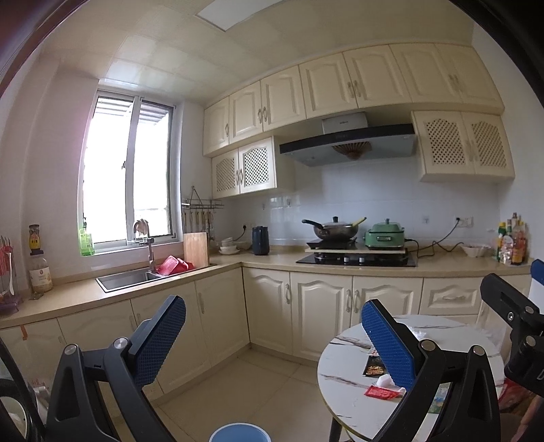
### Compare the depth of pixel <162, 198> and pixel <306, 145>; which is closer to the camera?
pixel <306, 145>

### depth from camera for pixel <222, 309>
about 1.48m

### Can you tell how far pixel <184, 93> is from the camera?
about 1.66m

### Now determine: pixel <258, 375> or pixel <422, 173>, which is farther from the camera?
pixel <258, 375>

### I need to know if pixel <89, 194> is closer than 2.2m to the camera. True or false?
true

### What is the Euclidean distance between pixel <422, 173> and pixel <222, 309>?
about 1.68m

